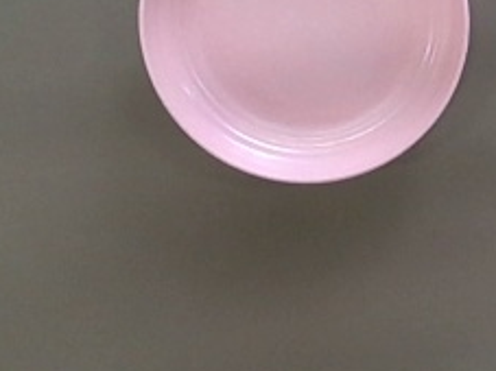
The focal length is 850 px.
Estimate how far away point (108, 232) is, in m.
0.566
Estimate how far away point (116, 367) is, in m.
0.592
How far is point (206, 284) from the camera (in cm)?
57.8
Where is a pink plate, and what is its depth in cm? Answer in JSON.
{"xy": [302, 20], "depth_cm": 53.1}
